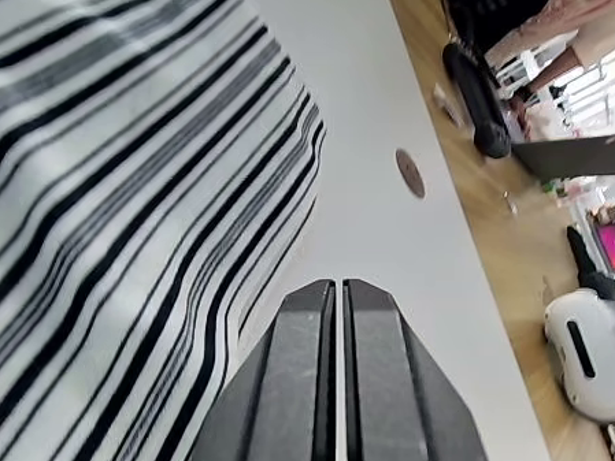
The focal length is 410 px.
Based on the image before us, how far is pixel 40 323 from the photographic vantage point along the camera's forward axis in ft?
0.367

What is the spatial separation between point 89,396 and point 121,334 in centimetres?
1.9

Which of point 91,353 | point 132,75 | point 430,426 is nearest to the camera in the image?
point 430,426

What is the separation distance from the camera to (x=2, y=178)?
120 mm

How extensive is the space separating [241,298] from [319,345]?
9.8 cm

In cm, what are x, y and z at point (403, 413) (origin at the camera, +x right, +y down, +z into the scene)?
(1.4, 2.7, 5.8)

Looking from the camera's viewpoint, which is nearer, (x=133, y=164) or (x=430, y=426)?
(x=430, y=426)

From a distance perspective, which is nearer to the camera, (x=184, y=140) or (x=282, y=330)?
(x=282, y=330)

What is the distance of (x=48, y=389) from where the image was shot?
4.21 inches

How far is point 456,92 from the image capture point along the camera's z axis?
0.592m

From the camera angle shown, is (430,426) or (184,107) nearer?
(430,426)

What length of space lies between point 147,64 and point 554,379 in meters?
0.440

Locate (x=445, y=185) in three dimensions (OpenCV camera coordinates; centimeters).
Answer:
(13.8, -4.5, 40.8)

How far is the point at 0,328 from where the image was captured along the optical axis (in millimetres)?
105

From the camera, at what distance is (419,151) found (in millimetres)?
400

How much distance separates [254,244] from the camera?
0.591ft

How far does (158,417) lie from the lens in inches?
4.90

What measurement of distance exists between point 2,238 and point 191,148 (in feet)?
0.255

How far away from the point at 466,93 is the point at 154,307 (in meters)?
0.610

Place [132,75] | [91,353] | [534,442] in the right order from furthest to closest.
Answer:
[534,442]
[132,75]
[91,353]

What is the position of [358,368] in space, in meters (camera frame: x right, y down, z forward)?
(0.008, 0.022, 0.065)

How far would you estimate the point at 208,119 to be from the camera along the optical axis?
190 mm

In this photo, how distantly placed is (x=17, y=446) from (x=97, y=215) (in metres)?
0.066
